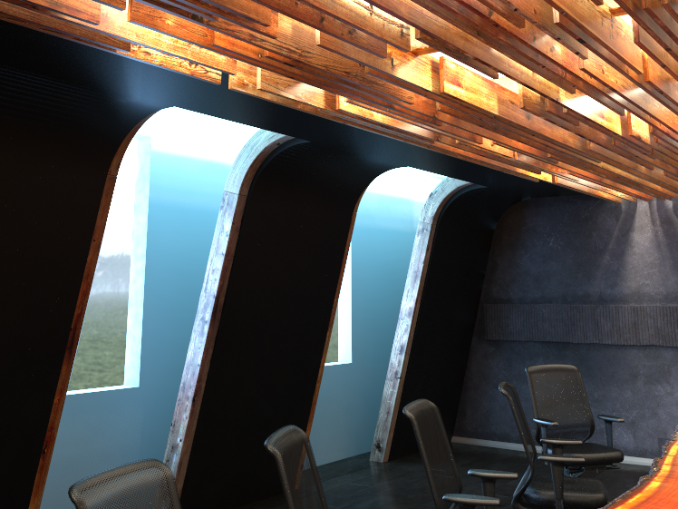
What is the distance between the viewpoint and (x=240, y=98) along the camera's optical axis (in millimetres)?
4880

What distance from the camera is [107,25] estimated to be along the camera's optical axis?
324 centimetres

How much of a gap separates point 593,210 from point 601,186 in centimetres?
146

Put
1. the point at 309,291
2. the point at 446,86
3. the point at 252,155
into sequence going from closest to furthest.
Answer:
the point at 446,86
the point at 252,155
the point at 309,291

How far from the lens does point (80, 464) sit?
6.74 m

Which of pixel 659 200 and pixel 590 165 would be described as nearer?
pixel 590 165

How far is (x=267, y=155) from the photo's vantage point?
656cm

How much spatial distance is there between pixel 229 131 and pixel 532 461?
14.1 ft

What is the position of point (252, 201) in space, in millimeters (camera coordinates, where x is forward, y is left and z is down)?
(6696, 727, -438)

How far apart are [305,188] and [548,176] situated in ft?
8.03

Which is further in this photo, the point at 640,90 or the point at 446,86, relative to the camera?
the point at 640,90

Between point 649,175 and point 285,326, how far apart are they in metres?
3.61

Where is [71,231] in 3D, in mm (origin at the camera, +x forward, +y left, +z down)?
(5338, 1791, -150)

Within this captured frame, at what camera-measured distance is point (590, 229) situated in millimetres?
9887

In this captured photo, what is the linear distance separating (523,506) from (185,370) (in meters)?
2.81

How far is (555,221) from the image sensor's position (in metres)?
10.1

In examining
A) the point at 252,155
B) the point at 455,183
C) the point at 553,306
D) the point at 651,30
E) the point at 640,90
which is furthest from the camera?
the point at 553,306

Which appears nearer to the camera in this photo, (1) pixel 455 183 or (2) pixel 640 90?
(2) pixel 640 90

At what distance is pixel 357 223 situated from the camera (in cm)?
1015

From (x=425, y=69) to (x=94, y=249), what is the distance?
2.72 meters

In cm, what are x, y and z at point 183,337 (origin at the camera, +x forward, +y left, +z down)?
(768, 146, 76)

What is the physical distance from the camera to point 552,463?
5542 millimetres

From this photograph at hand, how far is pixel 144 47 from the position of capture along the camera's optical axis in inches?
145
